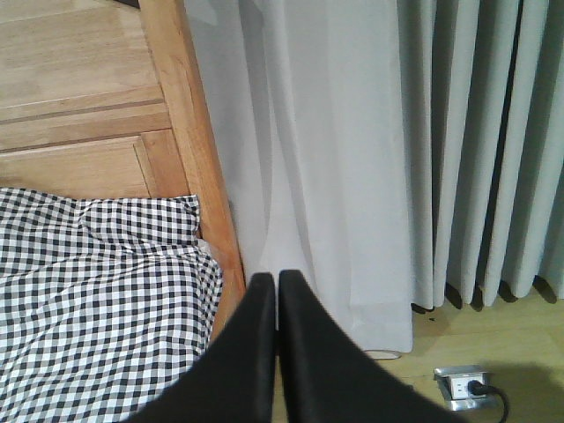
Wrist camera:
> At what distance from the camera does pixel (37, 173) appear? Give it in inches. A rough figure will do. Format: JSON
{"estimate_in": 35}
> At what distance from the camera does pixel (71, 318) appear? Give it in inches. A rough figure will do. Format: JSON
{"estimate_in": 28}
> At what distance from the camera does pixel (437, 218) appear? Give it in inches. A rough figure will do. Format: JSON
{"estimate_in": 45}
